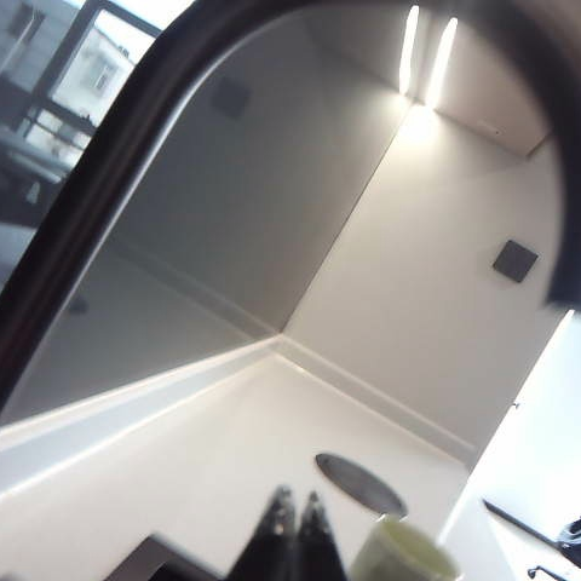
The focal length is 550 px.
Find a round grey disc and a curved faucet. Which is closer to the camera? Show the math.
Round grey disc: pixel (360, 483), depth ≈ 86.2 cm
Curved faucet: pixel (137, 159), depth ≈ 21.3 cm
Comparison: 21.3 < 86.2
Closer to the camera: curved faucet
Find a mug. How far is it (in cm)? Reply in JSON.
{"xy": [404, 561], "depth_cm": 47.4}
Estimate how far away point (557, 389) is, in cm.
382.5
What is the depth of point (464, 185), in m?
1.396
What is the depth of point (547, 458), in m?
3.824
